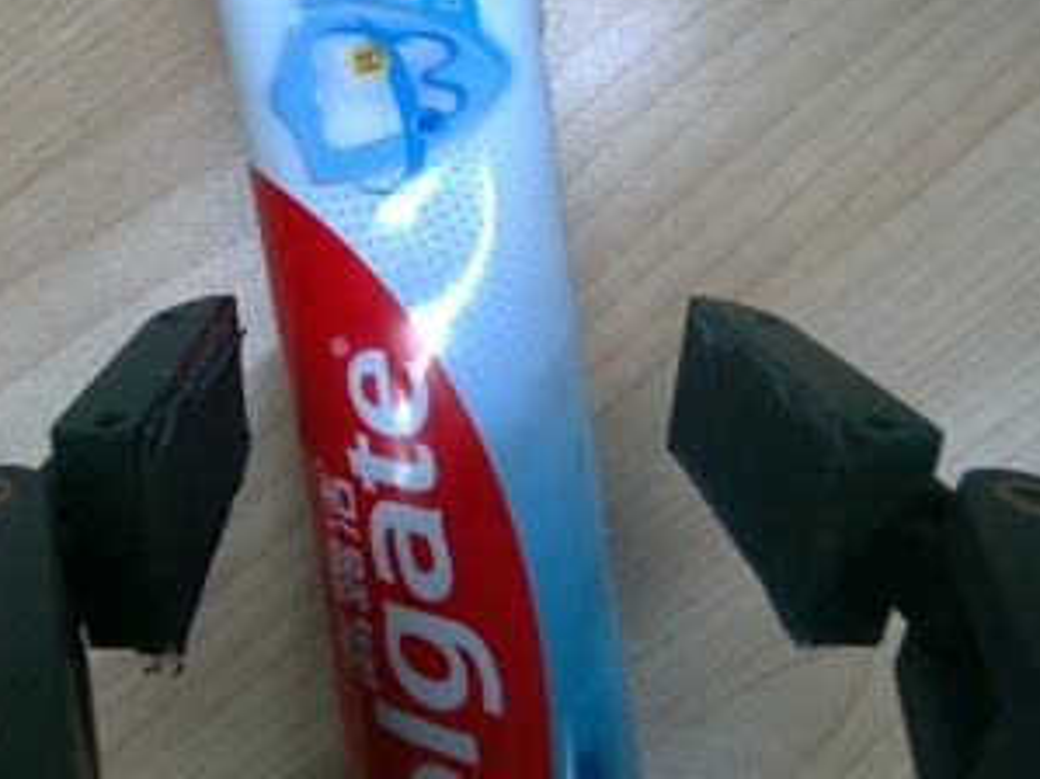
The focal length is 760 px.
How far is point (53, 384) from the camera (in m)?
0.123
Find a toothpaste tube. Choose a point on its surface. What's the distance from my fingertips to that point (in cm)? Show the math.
Where the fingertips would meet: pixel (481, 375), depth ≈ 11.2 cm
Toothpaste tube: pixel (380, 33), depth ≈ 9.5 cm
Forward = object depth - fingertip depth = 9.5 - 11.2 = -1.7 cm
Right of the fingertips ≈ -1.4 cm
Down from the fingertips ≈ -4.3 cm
Straight-line distance = √(forward² + right² + down²) = √((-1.7)² + (-1.4)² + (-4.3)²) = 4.8 cm
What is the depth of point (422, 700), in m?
0.091
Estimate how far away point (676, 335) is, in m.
0.124
